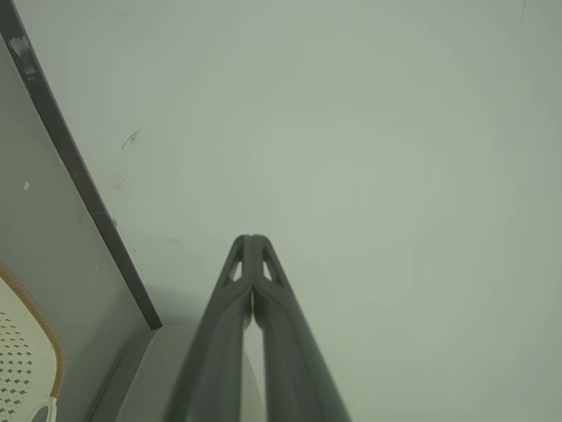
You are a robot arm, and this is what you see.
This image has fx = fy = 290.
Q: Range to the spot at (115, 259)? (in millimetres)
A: 715 millimetres
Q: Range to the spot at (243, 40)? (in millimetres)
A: 457 millimetres
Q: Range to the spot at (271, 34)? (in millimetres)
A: 452 millimetres
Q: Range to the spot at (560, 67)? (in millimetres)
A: 448 millimetres
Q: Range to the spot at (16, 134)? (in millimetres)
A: 469 millimetres
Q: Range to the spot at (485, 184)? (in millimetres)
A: 559 millimetres
